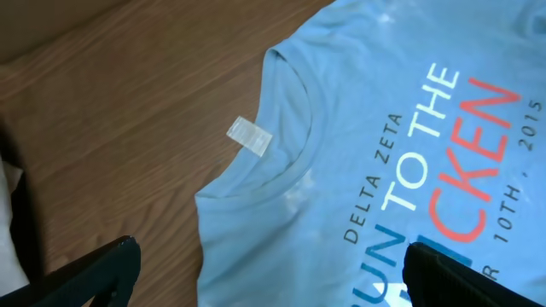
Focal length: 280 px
1. From the camera, how far is the white neck tag at x=248, y=136?
31.3cm.
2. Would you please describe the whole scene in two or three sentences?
A light blue T-shirt with printed lettering in white, red and dark blue is spread out on a brown wood-grain surface. Two black gripper fingers reach in from the bottom of the view, and something white is partly visible at the left edge.
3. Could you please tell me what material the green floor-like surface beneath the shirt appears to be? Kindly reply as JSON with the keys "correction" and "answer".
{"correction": "The surface beneath the shirt is brown, not green.", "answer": "It appears to be wood, with a visible grain."}
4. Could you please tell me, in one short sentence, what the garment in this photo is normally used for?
It is worn as clothing on the upper body.
